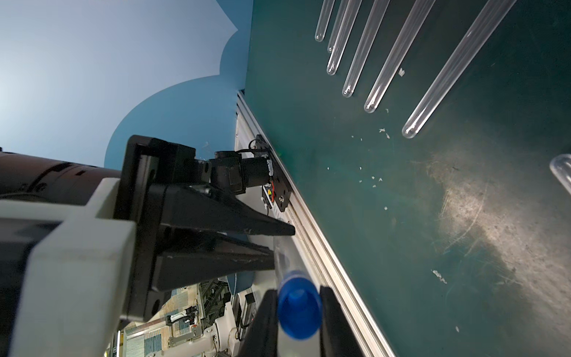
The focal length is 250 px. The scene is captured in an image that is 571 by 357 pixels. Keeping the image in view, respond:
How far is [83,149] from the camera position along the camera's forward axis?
27.50 inches

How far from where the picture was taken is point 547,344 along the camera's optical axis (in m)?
0.17

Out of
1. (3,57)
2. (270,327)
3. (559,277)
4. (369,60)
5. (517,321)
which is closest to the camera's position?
(270,327)

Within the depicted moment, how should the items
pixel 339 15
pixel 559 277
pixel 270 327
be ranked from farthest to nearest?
pixel 339 15
pixel 559 277
pixel 270 327

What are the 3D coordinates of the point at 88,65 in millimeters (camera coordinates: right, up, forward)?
(-460, 245, 579)

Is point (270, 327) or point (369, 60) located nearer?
point (270, 327)

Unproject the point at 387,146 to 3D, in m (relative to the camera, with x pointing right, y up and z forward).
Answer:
(0.115, 0.035, 0.273)

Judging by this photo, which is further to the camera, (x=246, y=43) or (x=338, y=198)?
(x=246, y=43)

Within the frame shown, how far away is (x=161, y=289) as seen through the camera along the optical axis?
5.34 inches

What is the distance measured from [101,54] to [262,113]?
0.39m

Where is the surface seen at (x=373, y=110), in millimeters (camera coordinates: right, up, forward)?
(104, 75, 282)

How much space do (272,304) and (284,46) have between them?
1.520 ft

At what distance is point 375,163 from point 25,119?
0.81m

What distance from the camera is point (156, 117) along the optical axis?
0.70 m

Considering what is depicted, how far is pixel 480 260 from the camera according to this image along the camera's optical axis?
0.662 feet

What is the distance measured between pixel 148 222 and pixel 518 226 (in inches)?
9.62

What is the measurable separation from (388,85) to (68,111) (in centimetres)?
75.3

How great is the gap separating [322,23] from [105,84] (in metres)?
0.57

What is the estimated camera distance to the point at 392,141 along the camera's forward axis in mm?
266

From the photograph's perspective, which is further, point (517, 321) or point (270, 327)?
point (517, 321)

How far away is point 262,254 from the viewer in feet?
0.52

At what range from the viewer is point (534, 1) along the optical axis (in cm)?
15.0

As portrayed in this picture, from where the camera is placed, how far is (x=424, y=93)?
8.85 inches
